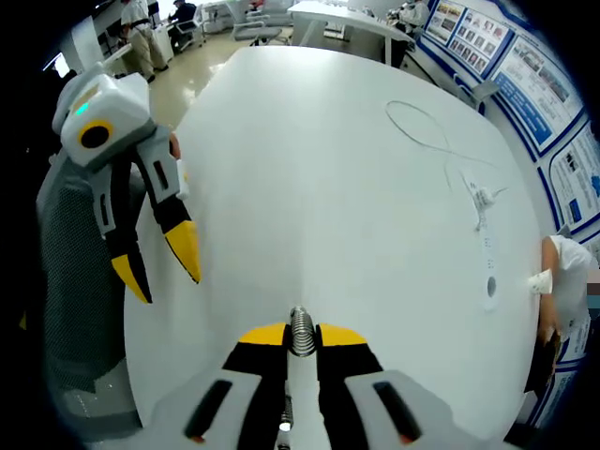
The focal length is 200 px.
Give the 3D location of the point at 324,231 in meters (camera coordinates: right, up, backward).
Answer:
(0.025, 0.001, -0.231)

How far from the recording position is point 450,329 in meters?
0.204

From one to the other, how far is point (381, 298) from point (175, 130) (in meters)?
0.412

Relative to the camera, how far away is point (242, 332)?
0.186 meters

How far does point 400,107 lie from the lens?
0.344 metres

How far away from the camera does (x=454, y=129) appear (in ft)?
1.180

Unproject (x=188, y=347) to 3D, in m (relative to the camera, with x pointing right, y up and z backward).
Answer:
(-0.131, -0.132, -0.170)

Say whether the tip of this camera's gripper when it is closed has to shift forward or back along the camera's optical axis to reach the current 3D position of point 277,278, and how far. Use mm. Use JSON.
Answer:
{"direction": "forward", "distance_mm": 83}

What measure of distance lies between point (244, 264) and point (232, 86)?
0.364 meters

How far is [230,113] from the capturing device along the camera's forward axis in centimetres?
28.1

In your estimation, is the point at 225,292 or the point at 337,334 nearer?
the point at 337,334

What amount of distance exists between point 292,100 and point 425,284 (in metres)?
0.369

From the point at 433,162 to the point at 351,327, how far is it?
32.0 centimetres

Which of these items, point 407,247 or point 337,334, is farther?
point 407,247

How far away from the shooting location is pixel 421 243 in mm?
240

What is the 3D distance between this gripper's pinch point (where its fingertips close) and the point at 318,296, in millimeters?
82

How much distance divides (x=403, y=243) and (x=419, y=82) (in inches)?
23.67

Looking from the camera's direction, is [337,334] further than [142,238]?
No

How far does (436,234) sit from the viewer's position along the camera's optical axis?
24.8cm

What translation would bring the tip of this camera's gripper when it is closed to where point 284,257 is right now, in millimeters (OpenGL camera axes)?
(-25, 34, -91)

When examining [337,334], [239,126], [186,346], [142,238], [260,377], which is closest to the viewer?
[260,377]

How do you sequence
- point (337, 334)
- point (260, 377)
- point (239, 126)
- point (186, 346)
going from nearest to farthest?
point (260, 377), point (337, 334), point (186, 346), point (239, 126)

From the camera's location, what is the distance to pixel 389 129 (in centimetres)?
30.7

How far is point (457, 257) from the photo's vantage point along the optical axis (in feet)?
0.789

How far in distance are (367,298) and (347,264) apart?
0.046 meters

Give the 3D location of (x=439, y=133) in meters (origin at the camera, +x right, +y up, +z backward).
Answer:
(0.314, 0.227, -0.336)

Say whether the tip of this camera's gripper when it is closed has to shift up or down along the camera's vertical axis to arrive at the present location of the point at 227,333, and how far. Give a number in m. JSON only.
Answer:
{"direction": "down", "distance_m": 0.048}
